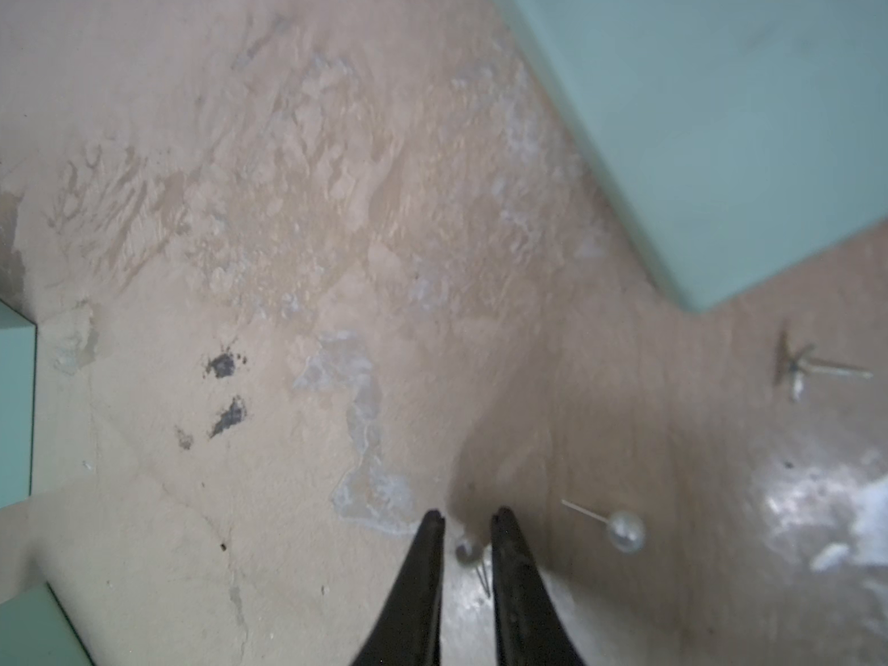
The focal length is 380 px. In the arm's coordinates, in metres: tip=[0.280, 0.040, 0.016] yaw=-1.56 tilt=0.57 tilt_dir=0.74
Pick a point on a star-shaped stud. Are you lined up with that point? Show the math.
Star-shaped stud: at (798, 365)
Where the gripper would land: (481, 523)
Gap right in the picture ~ 0.065 m
Gap up in the picture ~ 0.044 m
Picture right, in the arm's axes = (cos(yaw), sin(yaw)) = (cos(-1.56), sin(-1.56)) = (0.011, -1.000)
Picture up, in the arm's axes = (-sin(yaw), cos(yaw)) = (1.000, 0.011)
Move = gap right * picture right + gap up * picture up = 0.065 * (0.011, -1.000) + 0.044 * (1.000, 0.011) = (0.045, -0.065) m
Goal = tip + move = (0.280, 0.040) + (0.045, -0.065) = (0.325, -0.025) m
Length of the move = sqrt(0.045**2 + (-0.065)**2) = 0.079 m
Lined up (within 0.02 m)? 0.079 >= 0.02, so no
